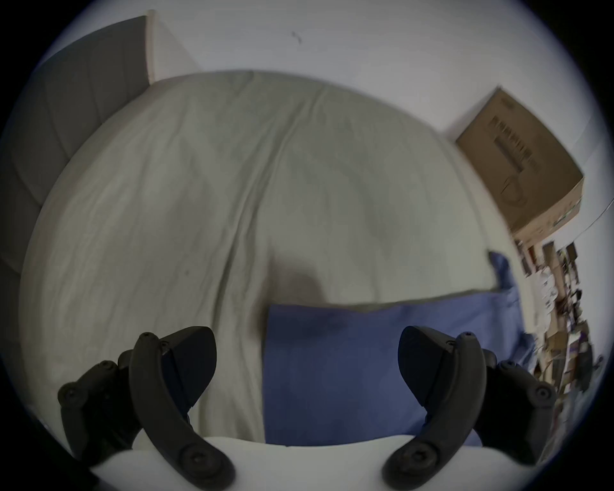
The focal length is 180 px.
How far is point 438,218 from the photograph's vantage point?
0.257m

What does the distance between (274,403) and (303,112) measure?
1.451 ft

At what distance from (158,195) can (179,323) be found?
0.480 ft

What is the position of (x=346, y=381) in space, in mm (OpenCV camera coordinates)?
(33, 115, 124)

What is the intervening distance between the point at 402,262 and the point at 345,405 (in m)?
0.163

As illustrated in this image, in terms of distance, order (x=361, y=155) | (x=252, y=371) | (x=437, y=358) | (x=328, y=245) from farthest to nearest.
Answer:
(x=361, y=155) → (x=328, y=245) → (x=252, y=371) → (x=437, y=358)

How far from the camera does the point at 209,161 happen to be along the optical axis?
7.68 inches

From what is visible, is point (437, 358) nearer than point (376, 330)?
Yes

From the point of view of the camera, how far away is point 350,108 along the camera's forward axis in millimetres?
378

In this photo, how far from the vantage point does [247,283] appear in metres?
0.146

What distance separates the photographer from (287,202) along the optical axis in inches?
7.60

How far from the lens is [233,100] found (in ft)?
0.928

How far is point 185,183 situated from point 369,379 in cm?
28.0

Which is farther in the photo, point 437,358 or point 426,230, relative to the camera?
point 426,230

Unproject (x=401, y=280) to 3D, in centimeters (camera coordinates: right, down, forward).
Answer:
(10.6, 3.8, 18.3)

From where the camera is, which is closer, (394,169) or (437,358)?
(437,358)

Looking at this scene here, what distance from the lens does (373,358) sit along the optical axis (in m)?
0.138

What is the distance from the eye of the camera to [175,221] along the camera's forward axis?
0.500 feet

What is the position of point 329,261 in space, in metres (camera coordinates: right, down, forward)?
(0.022, 0.015, 0.173)

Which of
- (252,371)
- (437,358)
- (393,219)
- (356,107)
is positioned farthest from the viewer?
(356,107)

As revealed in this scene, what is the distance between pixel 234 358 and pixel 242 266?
78 millimetres

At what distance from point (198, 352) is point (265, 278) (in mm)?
89

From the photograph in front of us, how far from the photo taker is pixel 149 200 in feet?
0.505
